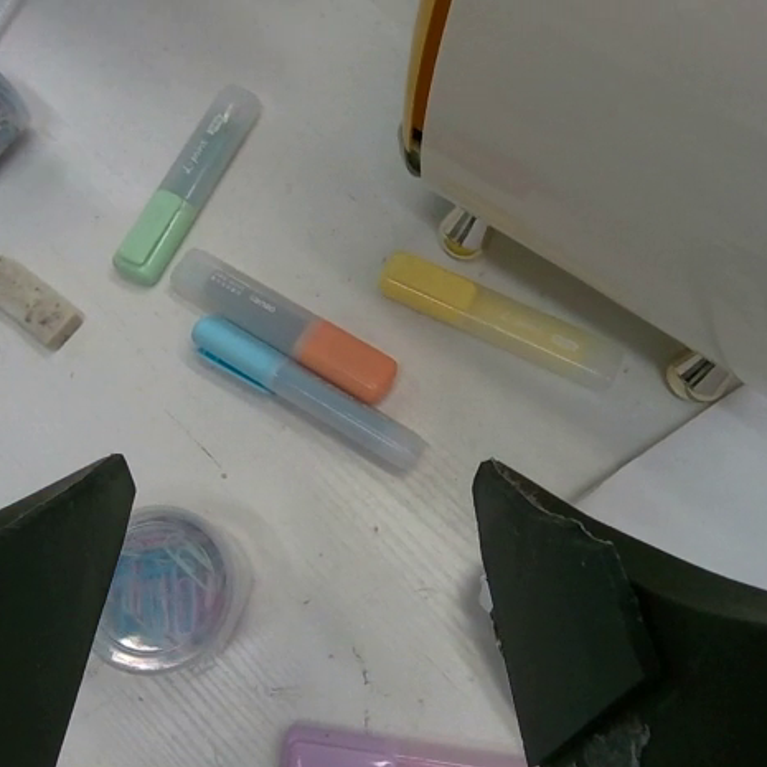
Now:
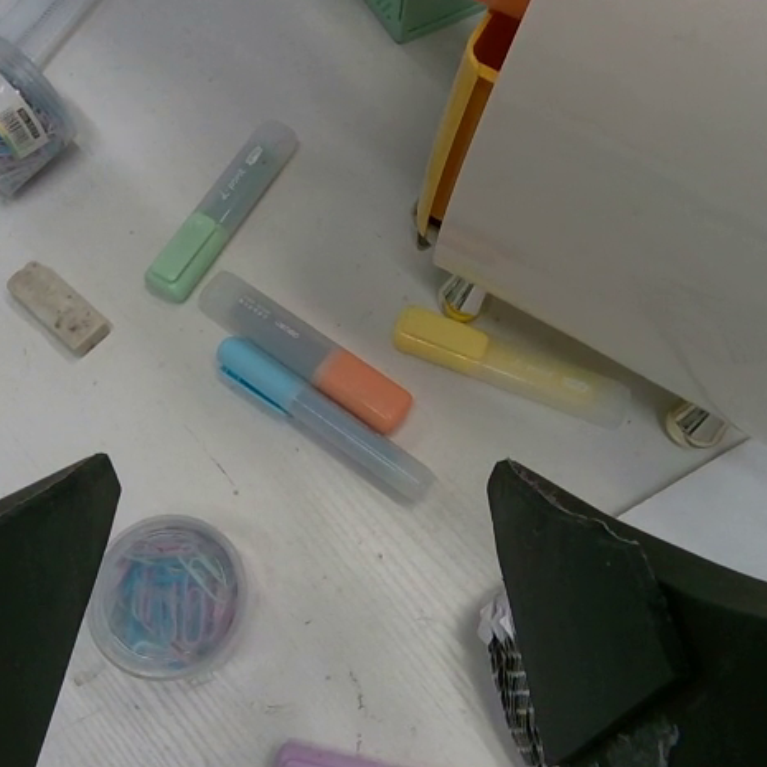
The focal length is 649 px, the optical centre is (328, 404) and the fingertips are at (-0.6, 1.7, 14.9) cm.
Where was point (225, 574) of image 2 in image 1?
[212, 562]
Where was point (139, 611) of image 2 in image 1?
[130, 605]
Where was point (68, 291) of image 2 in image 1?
[36, 283]
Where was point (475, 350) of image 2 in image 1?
[462, 301]
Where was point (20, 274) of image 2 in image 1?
out of view
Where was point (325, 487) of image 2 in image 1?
[315, 463]
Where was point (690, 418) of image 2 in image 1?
[693, 370]
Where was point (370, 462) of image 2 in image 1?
[358, 435]
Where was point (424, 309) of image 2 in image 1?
[412, 255]
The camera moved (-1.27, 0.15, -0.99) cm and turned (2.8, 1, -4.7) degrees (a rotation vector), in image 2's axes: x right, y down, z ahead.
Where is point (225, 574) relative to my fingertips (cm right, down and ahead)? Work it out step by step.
Match in image 1: (212, 562)
Lens distortion: small
Corrected for the turn = (212, 562) rotated by (-2.8, -1, 4.7) degrees = (185, 586)
Shift in x = 185 - 225 = -40 px
Pixels from centre = 185 - 328 = -143 px
Depth = (focal length * move right - pixels from centre * move ahead) / shift = (649 * (-1.27) - (-143) * (-0.99)) / (-40) = (-824.23 - 141.57) / (-40) = -965.8 / (-40) = 24.1 cm
Right of the camera = (x - centre x) * depth / focal length = (225 - 328) * 24.1 / 649 = -3.8 cm
Down from the camera = (y - centre y) * depth / focal length = (574 - 404) * 24.1 / 649 = 6.3 cm
From the fingertips = (right, down, depth) - fingertips = (-3.8, 6.3, 24.1) - (-0.6, 1.7, 14.9) = (-3.2, 4.6, 9.2) cm
Between the fingers? no
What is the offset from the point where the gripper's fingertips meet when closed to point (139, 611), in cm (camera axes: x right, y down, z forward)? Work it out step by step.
Match in image 1: (130, 605)
Lens distortion: small
Corrected for the turn = (130, 605) rotated by (-2.8, -1, 4.7) degrees = (97, 624)
Shift in x = 97 - 139 = -42 px
Pixels from centre = 97 - 328 = -231 px
Depth = (focal length * move right - pixels from centre * move ahead) / shift = (649 * (-1.27) - (-231) * (-0.99)) / (-42) = (-824.23 - 228.69) / (-42) = -1052.92 / (-42) = 25.1 cm
Right of the camera = (x - centre x) * depth / focal length = (139 - 328) * 25.1 / 649 = -7.3 cm
Down from the camera = (y - centre y) * depth / focal length = (611 - 404) * 25.1 / 649 = 8.0 cm
From the fingertips = (right, down, depth) - fingertips = (-7.3, 8.0, 25.1) - (-0.6, 1.7, 14.9) = (-6.7, 6.3, 10.2) cm
Between the fingers? no
